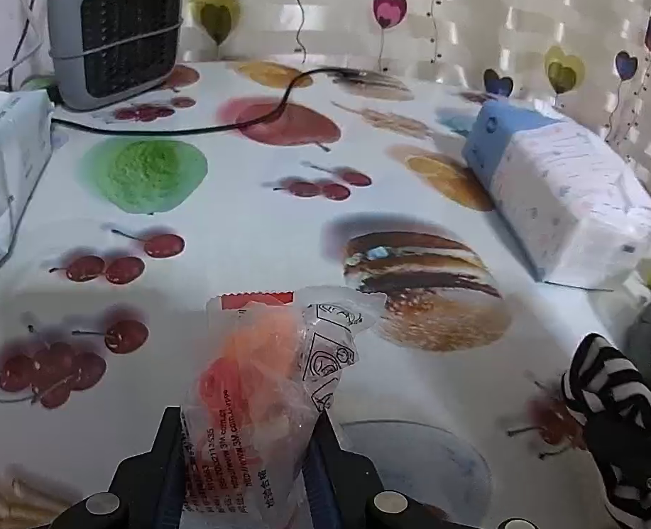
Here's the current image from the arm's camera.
The spot at pixel (175, 218) lies at roughly nine inches from the camera.
The distance of the spot at pixel (260, 40) from the spot at pixel (137, 204) is about twelve inches.
Between the spot at pixel (137, 204) and the spot at pixel (260, 40), the more distant from the lens is the spot at pixel (260, 40).
Along the camera's viewing axis, the spot at pixel (194, 430) is four inches out.
Between the spot at pixel (83, 65) and the spot at pixel (219, 285), the one that lies farther from the camera is the spot at pixel (83, 65).
The Euclidean distance from the spot at pixel (165, 169) to the spot at pixel (194, 430) measures eight inches.
The spot at pixel (165, 169) has a depth from the camera of ten inches.
Between the spot at pixel (175, 218) and the spot at pixel (83, 65), the distance is seven inches.
